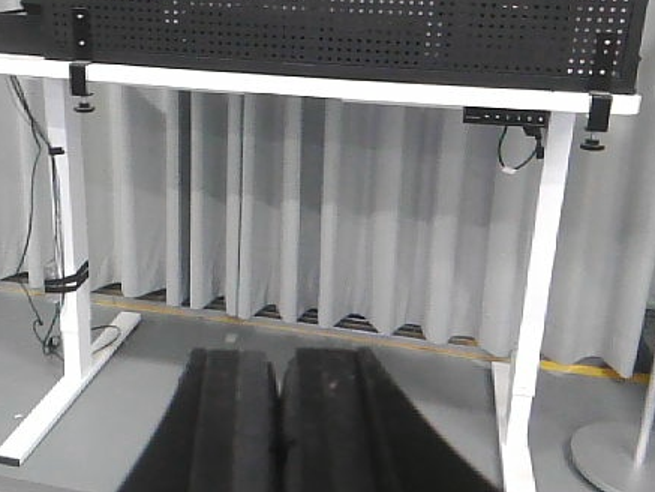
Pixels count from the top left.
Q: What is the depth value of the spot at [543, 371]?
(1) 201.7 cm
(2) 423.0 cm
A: 1
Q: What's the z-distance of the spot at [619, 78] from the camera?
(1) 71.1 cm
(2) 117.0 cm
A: 2
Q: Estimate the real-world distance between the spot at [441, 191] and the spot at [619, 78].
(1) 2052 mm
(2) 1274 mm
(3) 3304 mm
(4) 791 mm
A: 4
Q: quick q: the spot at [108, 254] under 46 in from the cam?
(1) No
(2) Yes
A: 1
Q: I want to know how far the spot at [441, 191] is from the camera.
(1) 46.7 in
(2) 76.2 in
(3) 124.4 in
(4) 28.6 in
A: 2
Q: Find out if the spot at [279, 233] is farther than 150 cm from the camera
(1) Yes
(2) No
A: 1
